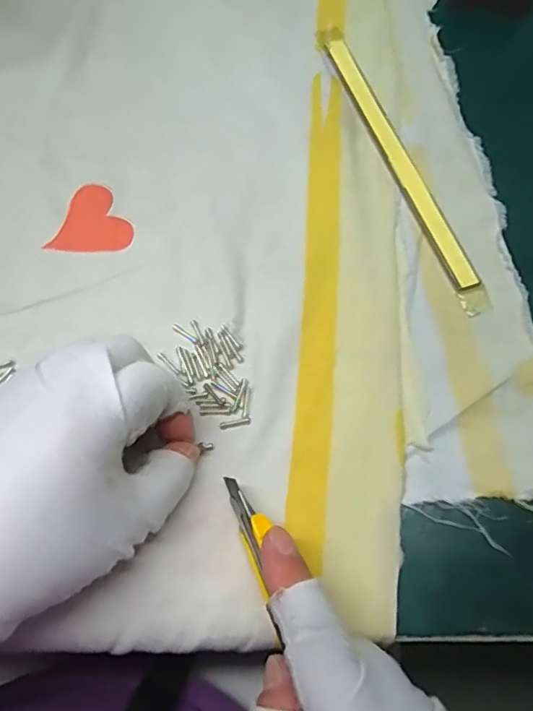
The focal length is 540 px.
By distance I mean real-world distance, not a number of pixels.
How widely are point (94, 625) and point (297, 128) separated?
276 millimetres

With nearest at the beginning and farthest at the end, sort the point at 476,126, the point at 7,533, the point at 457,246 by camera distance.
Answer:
the point at 7,533, the point at 457,246, the point at 476,126

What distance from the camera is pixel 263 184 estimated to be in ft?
0.999

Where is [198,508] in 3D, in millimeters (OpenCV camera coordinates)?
(-31, 69, 246)

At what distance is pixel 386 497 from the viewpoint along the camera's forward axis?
0.794 ft

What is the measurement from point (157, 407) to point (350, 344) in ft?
0.342

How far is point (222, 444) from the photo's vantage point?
25.5cm

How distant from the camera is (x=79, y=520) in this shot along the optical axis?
0.189 m

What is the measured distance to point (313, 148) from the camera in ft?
1.012

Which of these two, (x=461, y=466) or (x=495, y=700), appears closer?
(x=461, y=466)

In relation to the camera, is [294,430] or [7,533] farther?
[294,430]

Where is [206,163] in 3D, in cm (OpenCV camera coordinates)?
(-3.5, -11.0, 31.1)

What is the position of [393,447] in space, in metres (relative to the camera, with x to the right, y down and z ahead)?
(0.059, 0.042, 0.249)

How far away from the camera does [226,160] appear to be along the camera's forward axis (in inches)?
12.27

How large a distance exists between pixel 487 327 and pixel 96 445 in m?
0.193

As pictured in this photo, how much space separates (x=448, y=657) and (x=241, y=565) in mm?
1258

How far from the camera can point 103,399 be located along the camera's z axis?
198 mm

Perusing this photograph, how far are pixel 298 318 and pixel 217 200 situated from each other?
8.5 cm

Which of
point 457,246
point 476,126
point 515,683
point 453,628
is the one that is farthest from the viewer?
point 515,683

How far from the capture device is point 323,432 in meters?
0.254

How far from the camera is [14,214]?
30.5 centimetres

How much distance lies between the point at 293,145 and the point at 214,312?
112 millimetres

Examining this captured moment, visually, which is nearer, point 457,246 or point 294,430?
point 294,430
